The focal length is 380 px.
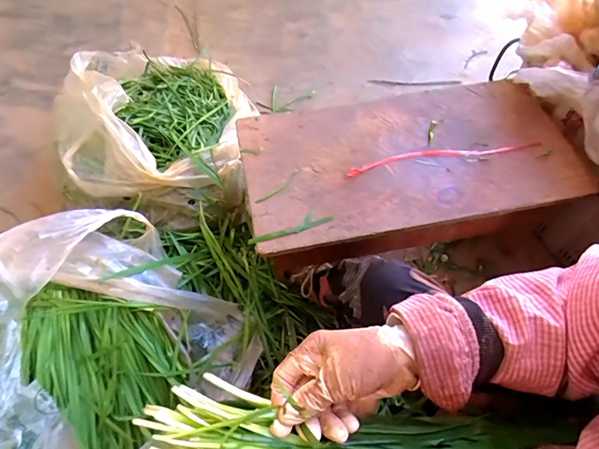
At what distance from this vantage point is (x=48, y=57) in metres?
1.199

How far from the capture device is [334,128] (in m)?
0.711

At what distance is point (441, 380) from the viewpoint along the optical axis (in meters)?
0.287

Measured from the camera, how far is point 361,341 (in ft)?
0.966

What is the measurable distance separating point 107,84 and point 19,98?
62.4 cm

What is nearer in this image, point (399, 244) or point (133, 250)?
point (133, 250)

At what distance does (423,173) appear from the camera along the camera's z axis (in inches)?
25.94

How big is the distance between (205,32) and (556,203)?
115.9cm

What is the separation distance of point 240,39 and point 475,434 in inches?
50.99

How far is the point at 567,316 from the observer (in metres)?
0.298

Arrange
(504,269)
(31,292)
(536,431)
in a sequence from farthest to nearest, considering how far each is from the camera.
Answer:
(504,269), (31,292), (536,431)

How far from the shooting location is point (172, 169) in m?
0.712

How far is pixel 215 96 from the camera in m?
0.939

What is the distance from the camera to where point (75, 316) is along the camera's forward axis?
59.3 centimetres

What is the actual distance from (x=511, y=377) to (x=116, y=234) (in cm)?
70.9

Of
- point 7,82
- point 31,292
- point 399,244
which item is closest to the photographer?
point 31,292

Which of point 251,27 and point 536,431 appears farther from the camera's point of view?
point 251,27

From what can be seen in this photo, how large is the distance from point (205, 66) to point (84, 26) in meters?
0.534

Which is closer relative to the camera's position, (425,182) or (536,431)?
(536,431)

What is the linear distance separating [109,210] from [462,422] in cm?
58.4

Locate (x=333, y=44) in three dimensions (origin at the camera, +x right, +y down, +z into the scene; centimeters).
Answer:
(11.1, -58.9, 125.8)

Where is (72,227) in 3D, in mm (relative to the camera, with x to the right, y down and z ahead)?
(-353, 5, 598)

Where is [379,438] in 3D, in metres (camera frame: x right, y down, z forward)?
(0.065, 0.174, 0.313)
